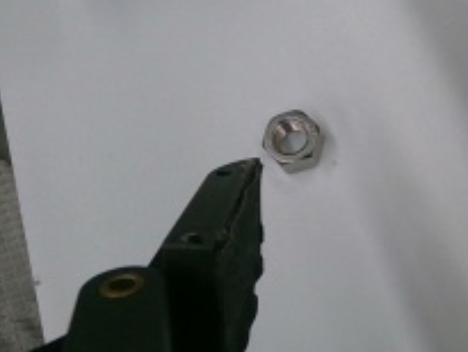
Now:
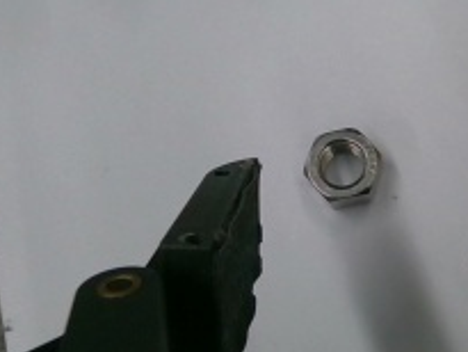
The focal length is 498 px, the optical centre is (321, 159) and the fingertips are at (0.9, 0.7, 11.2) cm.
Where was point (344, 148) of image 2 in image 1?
[291, 125]
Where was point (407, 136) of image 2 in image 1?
[342, 114]
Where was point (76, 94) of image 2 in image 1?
[86, 98]
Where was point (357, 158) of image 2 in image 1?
[301, 132]
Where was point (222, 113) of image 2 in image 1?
[202, 109]
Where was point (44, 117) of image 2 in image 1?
[61, 118]
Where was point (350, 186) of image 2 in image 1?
[297, 152]
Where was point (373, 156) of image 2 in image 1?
[313, 129]
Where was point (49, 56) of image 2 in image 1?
[63, 68]
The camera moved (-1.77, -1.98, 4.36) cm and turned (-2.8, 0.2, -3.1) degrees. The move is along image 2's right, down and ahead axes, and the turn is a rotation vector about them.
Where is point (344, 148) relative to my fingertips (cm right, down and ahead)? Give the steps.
Same point in image 1: (291, 125)
Lens distortion: small
Without the rotation = (291, 125) rotated by (2.8, -0.2, 3.1) degrees = (292, 99)
Parallax in x = 292 - 344 = -52 px
Pixels from centre = 292 - 321 = -29 px
Depth = (focal length * move right - pixels from centre * move ahead) / parallax = (498 * (-1.77) - (-29) * 4.36) / (-52) = (-881.46 - (-126.44)) / (-52) = -755.02 / (-52) = 14.5 cm
Right of the camera = (x - centre x) * depth / focal length = (344 - 321) * 14.5 / 498 = 0.7 cm
Down from the camera = (y - centre y) * depth / focal length = (148 - 159) * 14.5 / 498 = -0.3 cm
From the fingertips = (right, down, depth) - fingertips = (0.7, -0.3, 14.5) - (0.9, 0.7, 11.2) = (-0.2, -1.0, 3.3) cm
Between the fingers? no
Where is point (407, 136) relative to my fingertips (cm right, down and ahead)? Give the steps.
Same point in image 1: (342, 114)
Lens distortion: small
Without the rotation = (342, 114) rotated by (2.8, -0.2, 3.1) degrees = (343, 91)
Parallax in x = 343 - 407 = -64 px
Pixels from centre = 343 - 321 = 22 px
Depth = (focal length * move right - pixels from centre * move ahead) / parallax = (498 * (-1.77) - 22 * 4.36) / (-64) = (-881.46 - 95.92) / (-64) = -977.38 / (-64) = 15.3 cm
Right of the camera = (x - centre x) * depth / focal length = (407 - 321) * 15.3 / 498 = 2.6 cm
Down from the camera = (y - centre y) * depth / focal length = (136 - 159) * 15.3 / 498 = -0.7 cm
From the fingertips = (right, down, depth) - fingertips = (2.6, -0.7, 15.3) - (0.9, 0.7, 11.2) = (1.7, -1.4, 4.1) cm
Between the fingers? no
